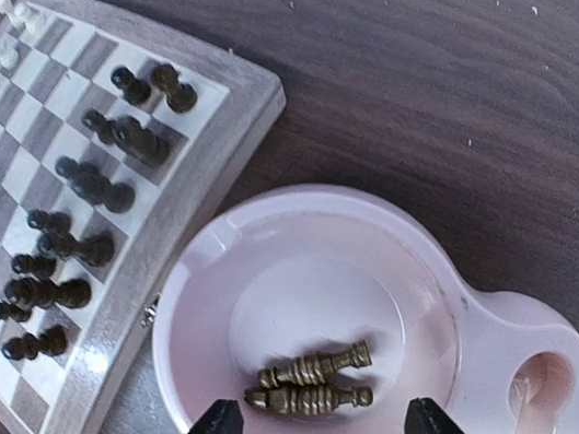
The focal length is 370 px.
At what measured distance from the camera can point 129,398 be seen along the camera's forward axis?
194 mm

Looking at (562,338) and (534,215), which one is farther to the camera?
(534,215)

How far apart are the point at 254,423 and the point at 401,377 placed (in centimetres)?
7.6

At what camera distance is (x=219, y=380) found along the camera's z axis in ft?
0.547

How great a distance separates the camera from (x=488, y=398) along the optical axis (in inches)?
4.91

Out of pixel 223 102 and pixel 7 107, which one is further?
pixel 7 107

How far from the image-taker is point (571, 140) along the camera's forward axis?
0.613 ft

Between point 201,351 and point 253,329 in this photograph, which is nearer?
point 201,351

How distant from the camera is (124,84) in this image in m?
0.177

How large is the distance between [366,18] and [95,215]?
206 millimetres

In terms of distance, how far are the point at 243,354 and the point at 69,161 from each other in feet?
0.447

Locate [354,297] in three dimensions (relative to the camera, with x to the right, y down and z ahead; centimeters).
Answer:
(3.3, 4.1, 18.4)

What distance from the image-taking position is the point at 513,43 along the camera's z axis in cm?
20.2

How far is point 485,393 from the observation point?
125 mm

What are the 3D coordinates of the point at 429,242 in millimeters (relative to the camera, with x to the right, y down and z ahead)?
(57, 10, 143)

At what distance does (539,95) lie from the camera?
194 millimetres

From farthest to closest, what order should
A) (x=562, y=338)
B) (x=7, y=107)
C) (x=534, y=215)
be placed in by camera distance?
(x=7, y=107), (x=534, y=215), (x=562, y=338)

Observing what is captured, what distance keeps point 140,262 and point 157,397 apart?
0.083m

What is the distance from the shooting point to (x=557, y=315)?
0.427 feet

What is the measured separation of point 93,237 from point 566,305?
0.269 metres

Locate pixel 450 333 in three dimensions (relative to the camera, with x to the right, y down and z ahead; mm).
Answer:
(66, 49, 138)

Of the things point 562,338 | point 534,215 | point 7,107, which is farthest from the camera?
point 7,107

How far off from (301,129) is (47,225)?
15.3 centimetres
